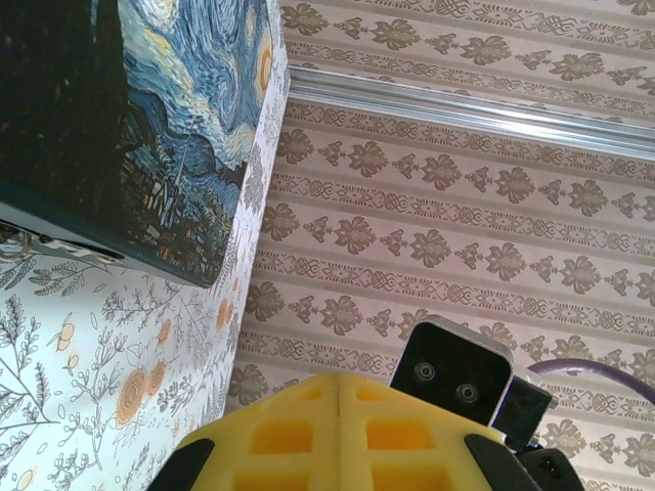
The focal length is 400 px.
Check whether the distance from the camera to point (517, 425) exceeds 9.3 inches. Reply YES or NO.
NO

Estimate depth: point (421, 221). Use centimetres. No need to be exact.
71 centimetres

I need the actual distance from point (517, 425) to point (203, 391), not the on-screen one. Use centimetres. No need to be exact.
40 centimetres

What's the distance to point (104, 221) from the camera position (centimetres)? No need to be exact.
9 centimetres

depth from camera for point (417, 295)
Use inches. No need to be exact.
27 inches

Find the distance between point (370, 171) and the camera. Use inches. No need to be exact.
28 inches

